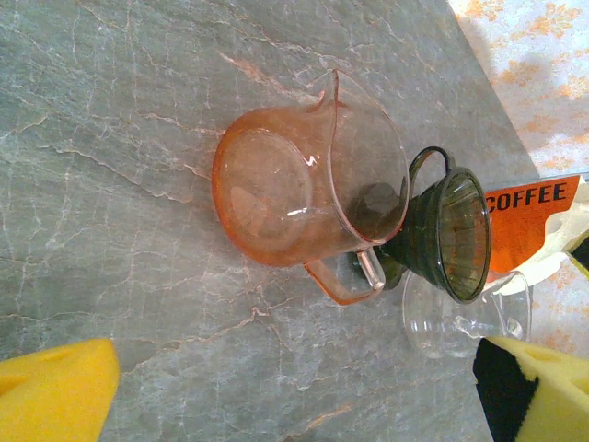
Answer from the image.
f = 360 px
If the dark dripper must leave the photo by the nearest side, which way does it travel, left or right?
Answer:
right
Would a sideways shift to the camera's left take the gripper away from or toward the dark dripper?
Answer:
away from
